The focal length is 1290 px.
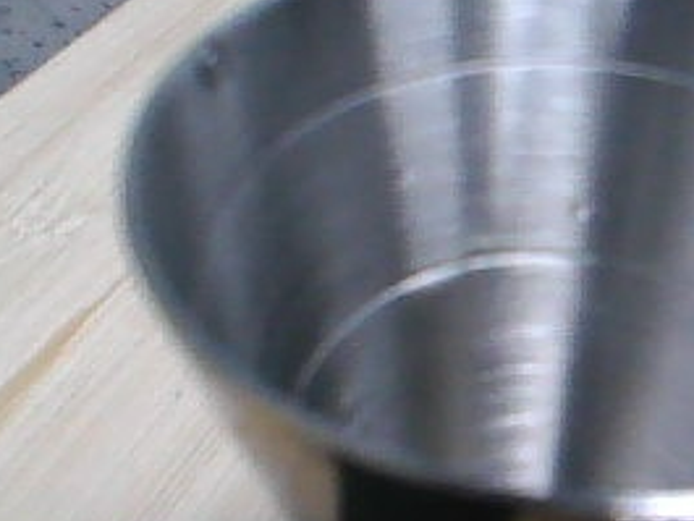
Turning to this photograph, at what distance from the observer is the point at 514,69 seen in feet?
0.312

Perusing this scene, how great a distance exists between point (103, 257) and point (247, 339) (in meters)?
0.150

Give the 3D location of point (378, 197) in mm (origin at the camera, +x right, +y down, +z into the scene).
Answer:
(2, -5, 97)

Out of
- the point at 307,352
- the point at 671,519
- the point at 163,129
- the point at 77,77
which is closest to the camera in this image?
the point at 671,519

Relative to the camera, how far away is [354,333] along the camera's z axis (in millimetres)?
101

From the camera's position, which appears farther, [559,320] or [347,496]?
[559,320]

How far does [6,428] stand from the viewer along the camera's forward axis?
20.3cm

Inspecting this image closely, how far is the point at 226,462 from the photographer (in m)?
0.199

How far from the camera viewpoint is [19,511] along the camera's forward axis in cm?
19.1

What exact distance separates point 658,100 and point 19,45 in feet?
0.800

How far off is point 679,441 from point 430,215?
1.18 inches

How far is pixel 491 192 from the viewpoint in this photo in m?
0.100

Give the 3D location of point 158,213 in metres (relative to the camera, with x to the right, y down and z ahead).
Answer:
(-0.010, -0.003, 0.073)

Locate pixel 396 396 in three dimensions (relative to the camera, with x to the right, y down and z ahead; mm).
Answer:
(4, 11, 108)

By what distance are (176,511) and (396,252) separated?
10.2 centimetres

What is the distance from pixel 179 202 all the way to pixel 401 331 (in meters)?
0.033

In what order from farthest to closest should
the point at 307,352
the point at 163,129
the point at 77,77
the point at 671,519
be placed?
1. the point at 77,77
2. the point at 307,352
3. the point at 163,129
4. the point at 671,519

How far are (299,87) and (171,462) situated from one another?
0.120 m

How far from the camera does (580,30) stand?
3.68 inches

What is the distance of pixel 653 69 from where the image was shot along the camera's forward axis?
9.3cm

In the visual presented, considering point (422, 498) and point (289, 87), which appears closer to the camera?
point (422, 498)

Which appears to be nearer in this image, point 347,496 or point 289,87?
point 347,496

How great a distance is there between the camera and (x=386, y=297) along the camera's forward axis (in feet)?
0.336
